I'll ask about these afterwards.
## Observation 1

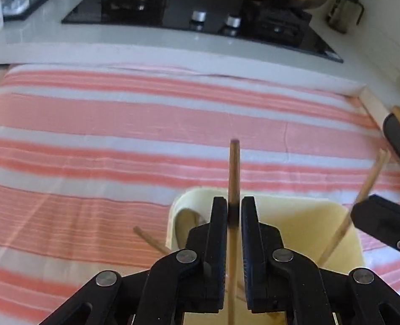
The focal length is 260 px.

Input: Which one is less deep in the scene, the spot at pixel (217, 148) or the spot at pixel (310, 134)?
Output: spot at pixel (217, 148)
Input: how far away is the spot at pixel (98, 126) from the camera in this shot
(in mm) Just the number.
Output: 380
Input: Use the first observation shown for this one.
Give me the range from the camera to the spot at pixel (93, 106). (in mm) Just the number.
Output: 405
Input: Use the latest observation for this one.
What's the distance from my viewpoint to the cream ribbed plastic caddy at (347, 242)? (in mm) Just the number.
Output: 196
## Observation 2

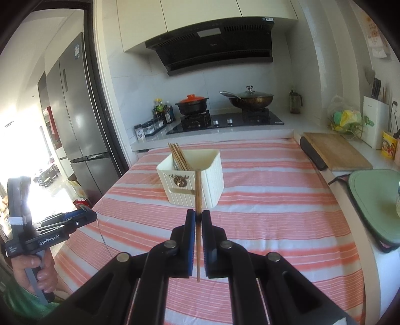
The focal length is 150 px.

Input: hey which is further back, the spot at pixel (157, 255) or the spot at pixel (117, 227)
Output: spot at pixel (117, 227)
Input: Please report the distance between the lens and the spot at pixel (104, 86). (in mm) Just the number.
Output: 715
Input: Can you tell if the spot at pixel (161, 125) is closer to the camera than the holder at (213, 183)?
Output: no
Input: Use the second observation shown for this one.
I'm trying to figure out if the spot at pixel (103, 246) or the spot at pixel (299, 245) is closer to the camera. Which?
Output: spot at pixel (299, 245)
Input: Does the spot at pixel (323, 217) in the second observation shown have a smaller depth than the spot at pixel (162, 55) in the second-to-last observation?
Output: yes
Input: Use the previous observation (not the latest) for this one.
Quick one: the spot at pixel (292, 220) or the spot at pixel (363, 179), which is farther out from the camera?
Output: spot at pixel (363, 179)
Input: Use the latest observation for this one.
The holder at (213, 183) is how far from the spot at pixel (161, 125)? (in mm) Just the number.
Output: 959
